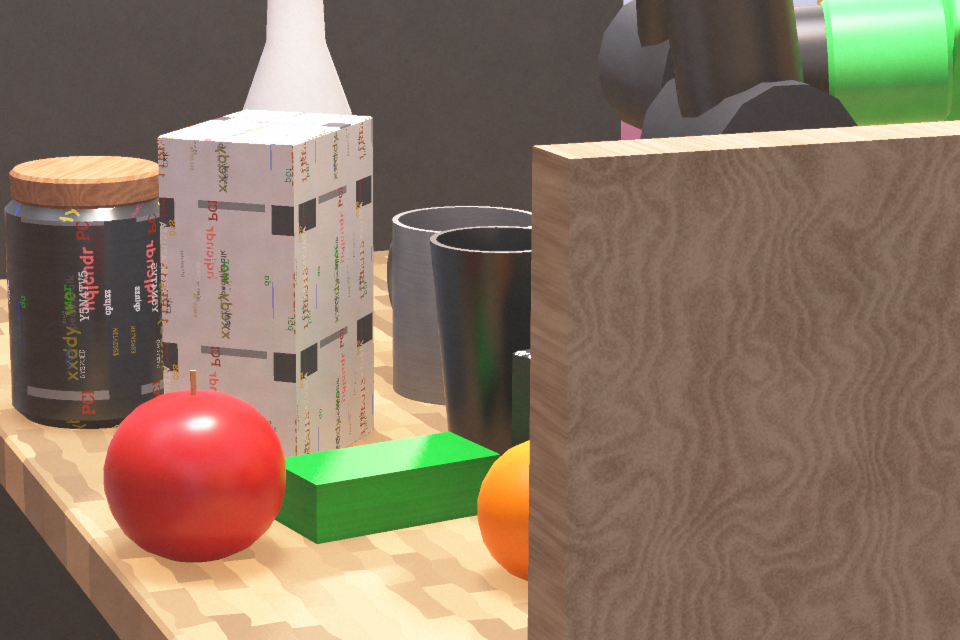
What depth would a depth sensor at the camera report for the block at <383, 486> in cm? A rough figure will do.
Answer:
104 cm.
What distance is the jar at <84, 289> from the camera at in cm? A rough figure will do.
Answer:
118 cm.
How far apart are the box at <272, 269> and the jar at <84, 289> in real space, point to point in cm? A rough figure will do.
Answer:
13 cm.
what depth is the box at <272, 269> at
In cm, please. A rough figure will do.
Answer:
109 cm.
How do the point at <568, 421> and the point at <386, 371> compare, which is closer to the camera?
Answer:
The point at <568, 421>.
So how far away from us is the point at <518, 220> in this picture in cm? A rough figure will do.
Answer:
129 cm.
